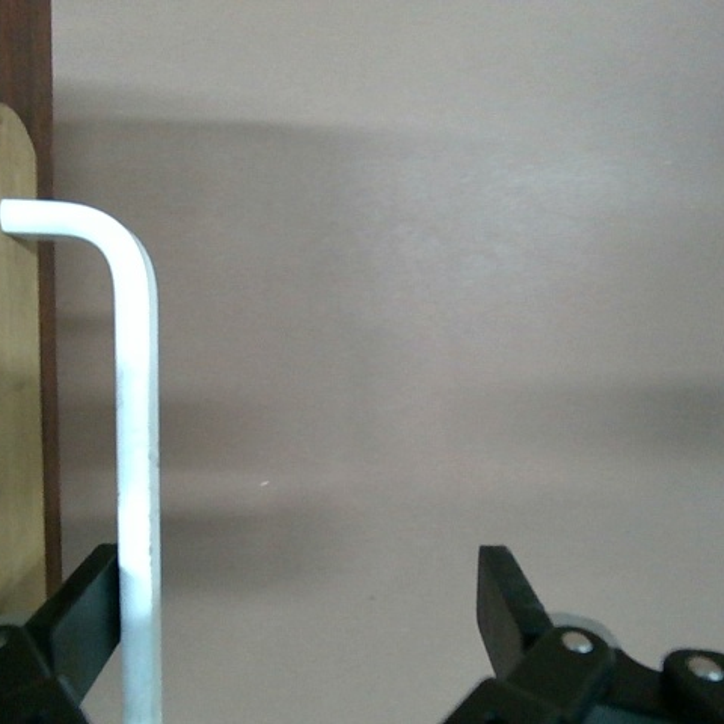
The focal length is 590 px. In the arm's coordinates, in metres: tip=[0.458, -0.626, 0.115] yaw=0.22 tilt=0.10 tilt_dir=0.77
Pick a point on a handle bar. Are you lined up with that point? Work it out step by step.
Handle bar: at (136, 453)
Going straight down, the gripper lands at: (301, 484)
Offset right in the image ≈ -0.037 m
Offset up in the image ≈ 0.045 m
Image right, in the arm's axes = (cos(yaw), sin(yaw)) = (cos(0.22), sin(0.22)) = (0.976, 0.218)
Image up, in the arm's axes = (-sin(yaw), cos(yaw)) = (-0.218, 0.976)
Move = offset right × image right + offset up × image up = -0.037 × (0.976, 0.218) + 0.045 × (-0.218, 0.976) = (-0.046, 0.036) m
New position = tip + move = (0.458, -0.626) + (-0.046, 0.036) = (0.412, -0.590) m
Distance to move = √((-0.046)² + 0.036²) = 0.058 m
Lined up (within 0.02 m)? 0.058 ≥ 0.02, so no
